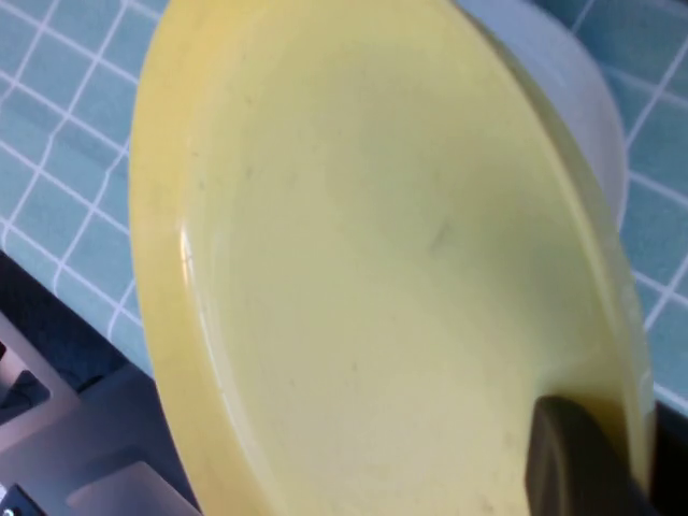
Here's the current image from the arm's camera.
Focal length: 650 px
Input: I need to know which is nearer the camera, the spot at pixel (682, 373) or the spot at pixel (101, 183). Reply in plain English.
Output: From the camera's viewpoint, the closer of the spot at pixel (682, 373) and the spot at pixel (101, 183) is the spot at pixel (682, 373).
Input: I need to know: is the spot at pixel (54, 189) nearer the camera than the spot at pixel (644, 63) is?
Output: no
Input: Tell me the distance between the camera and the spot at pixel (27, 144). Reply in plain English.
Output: From where the picture was taken, the spot at pixel (27, 144) is about 0.429 m away.
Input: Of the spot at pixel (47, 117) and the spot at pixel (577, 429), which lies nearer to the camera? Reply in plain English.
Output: Depth-wise, of the spot at pixel (47, 117) and the spot at pixel (577, 429), the nearer is the spot at pixel (577, 429).
